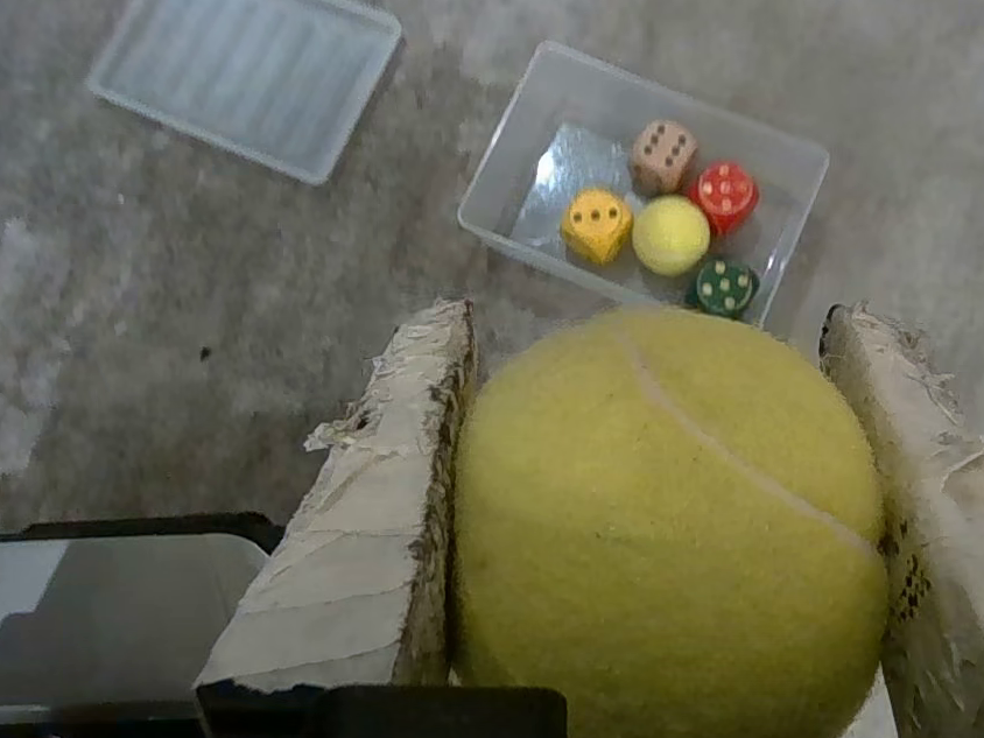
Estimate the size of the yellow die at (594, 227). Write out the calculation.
Actual span ≈ 5.8 cm
Endpoints: (578, 254), (614, 194)
Span in pixels = √((614 − 578)² + (254 − 194)²) = 70 px
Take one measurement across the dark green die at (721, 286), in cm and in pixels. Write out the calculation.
Actual span ≈ 4.8 cm
Endpoints: (696, 275), (750, 300)
Span in pixels = √((750 − 696)² + (300 − 275)²) = 60 px
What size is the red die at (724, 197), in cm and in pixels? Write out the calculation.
Actual span ≈ 5.2 cm
Endpoints: (701, 174), (744, 217)
Span in pixels = √((744 − 701)² + (217 − 174)²) = 61 px
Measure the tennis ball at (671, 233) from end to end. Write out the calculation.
Actual span ≈ 6.4 cm
Endpoints: (642, 263), (697, 208)
Span in pixels = √((697 − 642)² + (263 − 208)²) = 78 px
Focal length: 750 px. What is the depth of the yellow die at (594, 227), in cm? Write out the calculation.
Depth = focal length × actual span / span in pixels = 750 × 5.8 / 70 = 62.1 cm
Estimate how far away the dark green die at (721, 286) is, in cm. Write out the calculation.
Depth = focal length × actual span / span in pixels = 750 × 4.8 / 60 = 60.0 cm
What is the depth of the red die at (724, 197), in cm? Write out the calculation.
Depth = focal length × actual span / span in pixels = 750 × 5.2 / 61 = 63.9 cm
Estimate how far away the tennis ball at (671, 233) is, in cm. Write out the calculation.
Depth = focal length × actual span / span in pixels = 750 × 6.4 / 78 = 61.5 cm
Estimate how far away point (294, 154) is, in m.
0.709
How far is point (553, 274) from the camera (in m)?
0.680
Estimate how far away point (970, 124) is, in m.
0.679
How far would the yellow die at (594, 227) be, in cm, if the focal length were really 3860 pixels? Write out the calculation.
Depth = focal length × actual span / span in pixels = 3860 × 5.8 / 70 = 319.8 cm
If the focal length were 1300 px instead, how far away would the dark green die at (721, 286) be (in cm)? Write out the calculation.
Depth = focal length × actual span / span in pixels = 1300 × 4.8 / 60 = 104.0 cm
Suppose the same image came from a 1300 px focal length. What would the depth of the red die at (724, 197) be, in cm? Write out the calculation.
Depth = focal length × actual span / span in pixels = 1300 × 5.2 / 61 = 110.8 cm
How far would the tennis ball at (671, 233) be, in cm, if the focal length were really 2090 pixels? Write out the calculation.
Depth = focal length × actual span / span in pixels = 2090 × 6.4 / 78 = 171.5 cm
